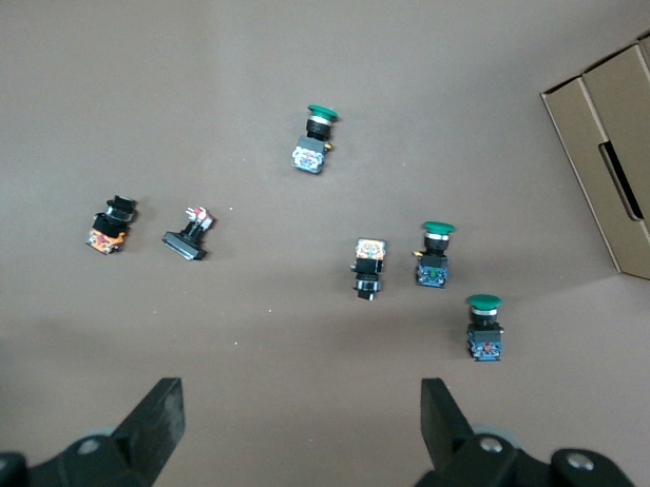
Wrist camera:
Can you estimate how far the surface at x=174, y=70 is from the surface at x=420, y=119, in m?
0.321 meters.
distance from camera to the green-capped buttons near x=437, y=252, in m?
0.501 meters.
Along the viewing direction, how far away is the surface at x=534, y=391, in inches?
20.6 inches.
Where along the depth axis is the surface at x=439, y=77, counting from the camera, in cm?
49.7 centimeters.
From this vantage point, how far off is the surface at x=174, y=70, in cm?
52.6 centimeters.
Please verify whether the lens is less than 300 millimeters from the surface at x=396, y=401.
No.
